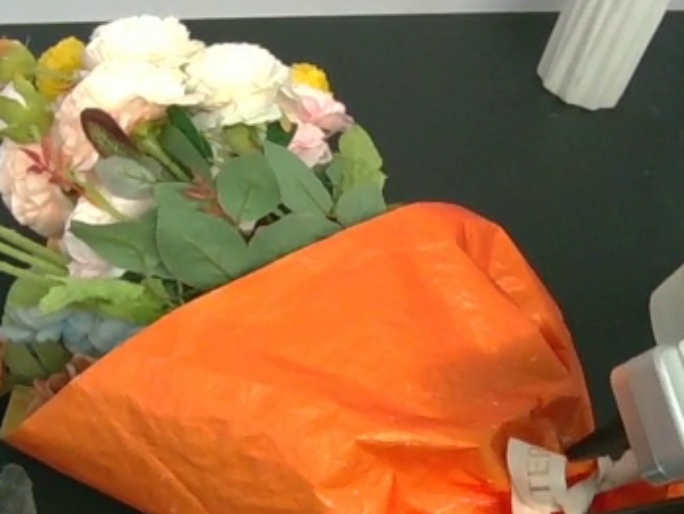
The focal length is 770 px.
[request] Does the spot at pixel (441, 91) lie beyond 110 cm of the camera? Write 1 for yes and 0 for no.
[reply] 0
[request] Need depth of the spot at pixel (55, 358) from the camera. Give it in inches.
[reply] About 15.0 in
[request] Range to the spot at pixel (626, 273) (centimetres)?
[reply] About 54.0 cm
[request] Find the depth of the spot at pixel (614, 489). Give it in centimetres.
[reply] About 33.1 cm
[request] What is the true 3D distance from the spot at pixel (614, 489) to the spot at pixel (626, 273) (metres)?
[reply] About 0.242 m
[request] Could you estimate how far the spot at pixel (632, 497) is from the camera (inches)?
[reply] About 12.9 in
